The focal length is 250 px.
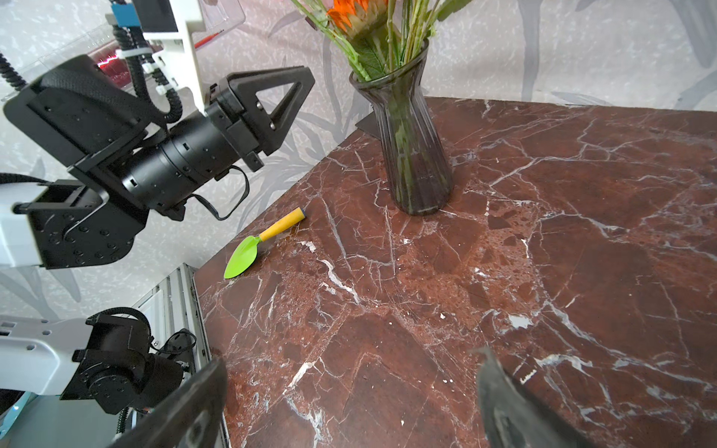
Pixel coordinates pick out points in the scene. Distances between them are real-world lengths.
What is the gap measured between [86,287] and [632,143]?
1.01 metres

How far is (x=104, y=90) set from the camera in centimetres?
19.8

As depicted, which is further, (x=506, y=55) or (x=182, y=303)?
(x=182, y=303)

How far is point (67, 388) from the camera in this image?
27.4 cm

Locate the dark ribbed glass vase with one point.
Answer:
(415, 154)

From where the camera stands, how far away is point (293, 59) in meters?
0.61

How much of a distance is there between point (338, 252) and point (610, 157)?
0.41m

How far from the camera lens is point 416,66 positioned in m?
0.28

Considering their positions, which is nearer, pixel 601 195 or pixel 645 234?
pixel 645 234

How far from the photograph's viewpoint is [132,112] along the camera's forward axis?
21.2cm

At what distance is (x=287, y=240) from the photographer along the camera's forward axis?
0.52 metres

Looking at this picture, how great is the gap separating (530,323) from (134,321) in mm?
499

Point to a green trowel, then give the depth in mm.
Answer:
(248, 251), 521 mm

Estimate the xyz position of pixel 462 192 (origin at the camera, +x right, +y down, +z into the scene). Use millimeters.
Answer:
(182, -50, 410)

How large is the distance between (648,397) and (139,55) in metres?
0.48

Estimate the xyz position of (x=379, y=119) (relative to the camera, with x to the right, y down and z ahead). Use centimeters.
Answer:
(4.0, -13.5, 34.2)

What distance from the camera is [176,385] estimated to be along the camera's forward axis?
375 mm

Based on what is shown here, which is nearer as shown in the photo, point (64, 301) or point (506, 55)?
point (506, 55)

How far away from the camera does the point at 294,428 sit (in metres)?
0.30
